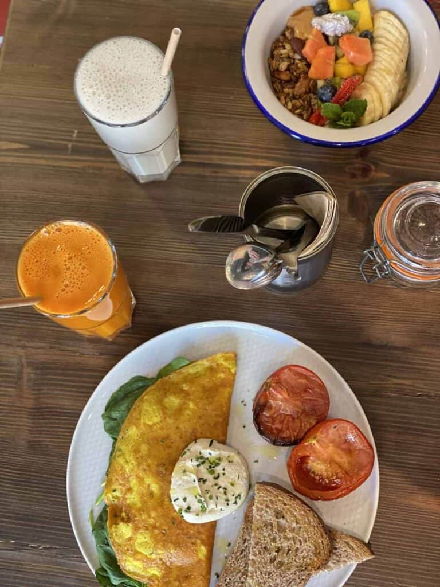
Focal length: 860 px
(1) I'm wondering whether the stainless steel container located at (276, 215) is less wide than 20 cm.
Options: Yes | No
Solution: Yes
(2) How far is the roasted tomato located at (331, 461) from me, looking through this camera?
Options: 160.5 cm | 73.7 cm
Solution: 73.7 cm
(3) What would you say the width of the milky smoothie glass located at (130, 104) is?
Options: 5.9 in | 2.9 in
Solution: 2.9 in
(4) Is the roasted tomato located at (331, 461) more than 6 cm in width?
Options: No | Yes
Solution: Yes
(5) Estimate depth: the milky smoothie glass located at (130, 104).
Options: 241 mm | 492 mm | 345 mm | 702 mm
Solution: 702 mm
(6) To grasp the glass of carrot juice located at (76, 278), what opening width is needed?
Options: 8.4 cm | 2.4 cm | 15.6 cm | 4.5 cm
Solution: 8.4 cm
